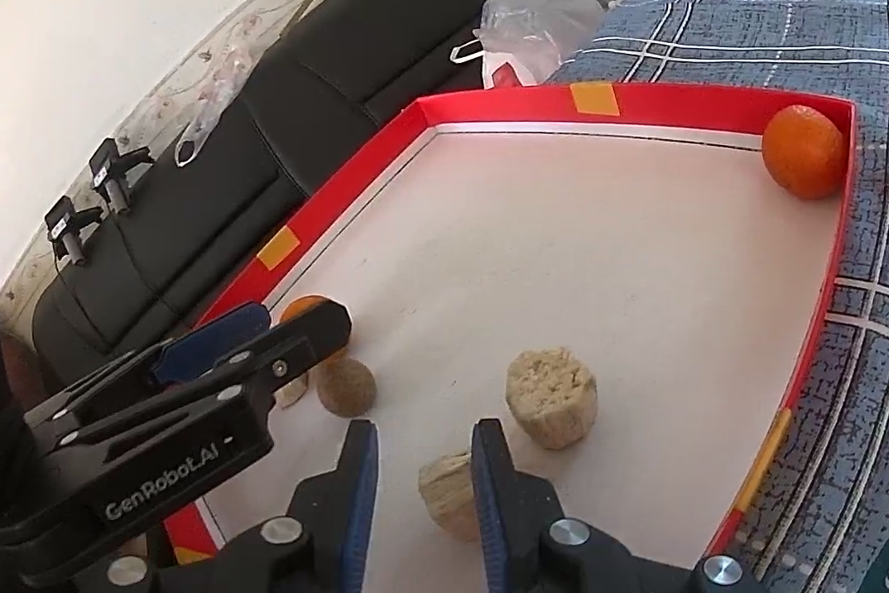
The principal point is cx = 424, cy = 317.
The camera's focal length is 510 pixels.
Relative to the camera, where is the beige chunk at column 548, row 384? Axes are x right, y down, z forward; units are centimeters. (3.3, 1.9, 12.8)
With the camera at the origin and axes x right, y down, z forward, what are the coordinates of the brown ball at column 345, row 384 in centimeters? (-2.7, 2.7, 18.4)
